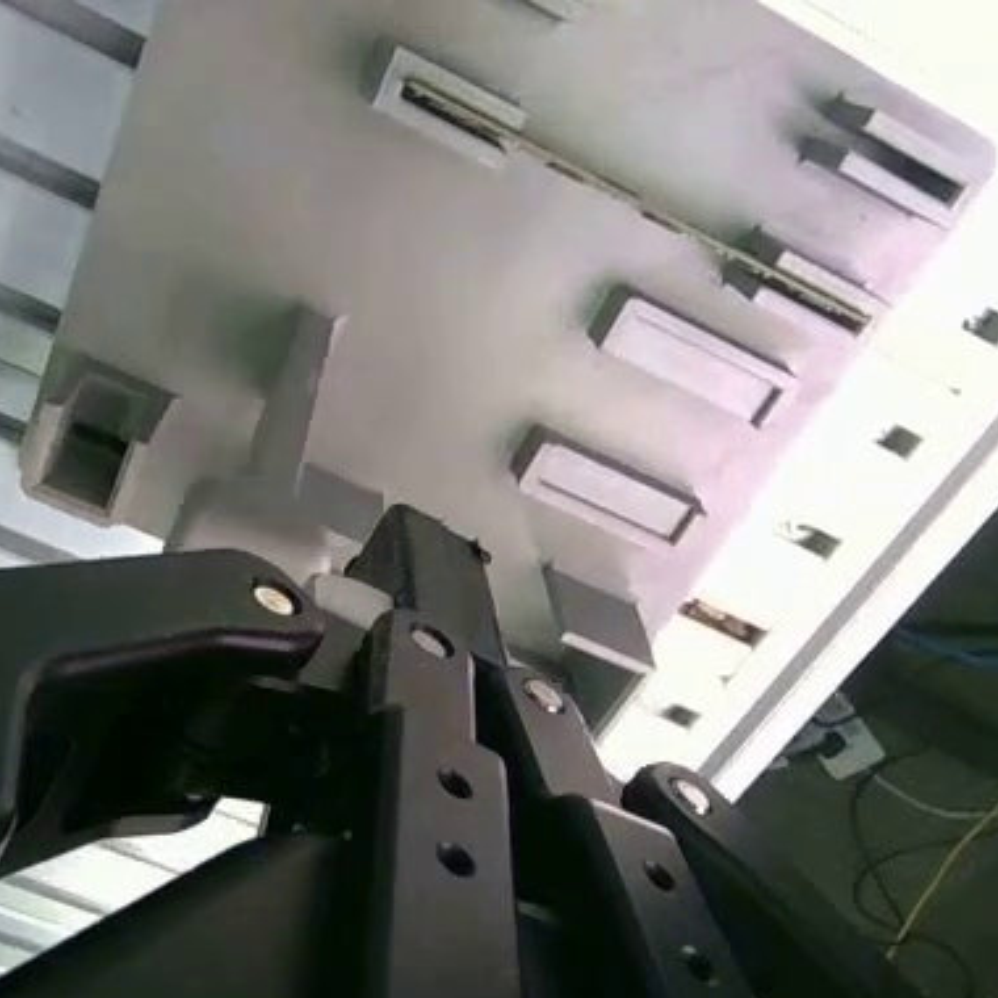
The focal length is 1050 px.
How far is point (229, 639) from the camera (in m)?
0.11
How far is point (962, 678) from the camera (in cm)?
130.2
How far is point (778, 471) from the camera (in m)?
0.32
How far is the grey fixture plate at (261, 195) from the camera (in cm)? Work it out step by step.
Actual span: about 21.7 cm
Opposite edges: (112, 163), (833, 384)
Span in the image = sqrt((833 - 112)^2 + (384 - 163)^2) = 754 px
Depth = focal length * actual span / span in the image = 1050 * 21.7 / 754 = 30.2 cm
